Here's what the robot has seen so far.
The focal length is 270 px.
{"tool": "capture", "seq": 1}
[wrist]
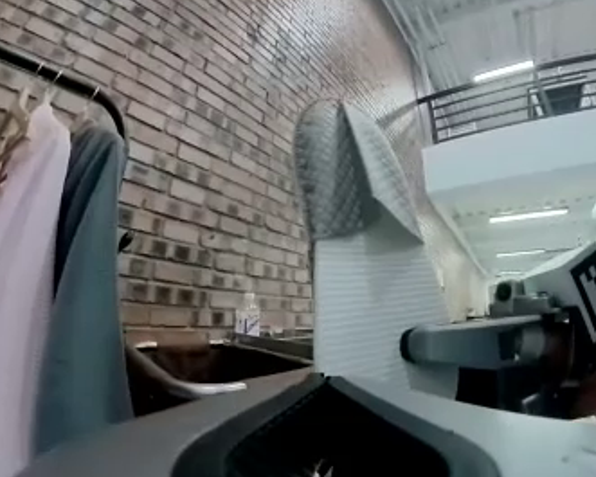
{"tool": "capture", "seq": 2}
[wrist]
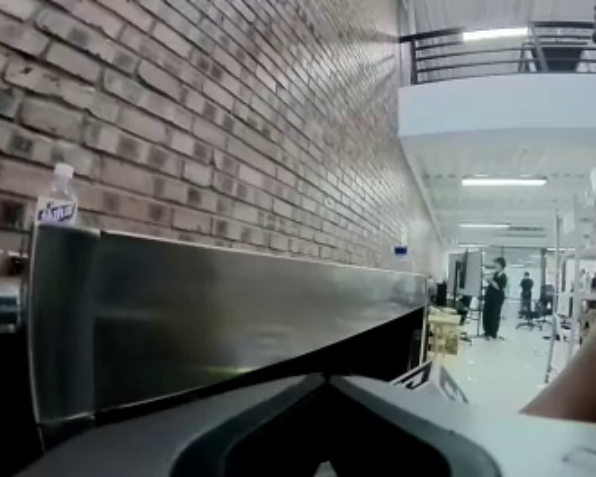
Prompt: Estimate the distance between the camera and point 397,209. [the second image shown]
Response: Roughly 2619 mm

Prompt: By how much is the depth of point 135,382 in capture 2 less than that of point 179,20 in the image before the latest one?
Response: 703 mm

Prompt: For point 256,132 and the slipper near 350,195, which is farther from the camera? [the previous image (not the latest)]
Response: Point 256,132

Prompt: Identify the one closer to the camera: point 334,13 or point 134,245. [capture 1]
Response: Point 134,245

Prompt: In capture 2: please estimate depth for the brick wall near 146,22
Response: Roughly 517 mm

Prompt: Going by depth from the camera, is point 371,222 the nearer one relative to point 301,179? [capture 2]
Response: No

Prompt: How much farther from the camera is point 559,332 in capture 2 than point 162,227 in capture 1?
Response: 1354 mm

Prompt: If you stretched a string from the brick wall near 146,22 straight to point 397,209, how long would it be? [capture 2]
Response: Roughly 2517 mm

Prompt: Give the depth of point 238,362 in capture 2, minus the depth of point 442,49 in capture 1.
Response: -3668 mm

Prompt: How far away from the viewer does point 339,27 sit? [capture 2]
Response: Roughly 1405 mm

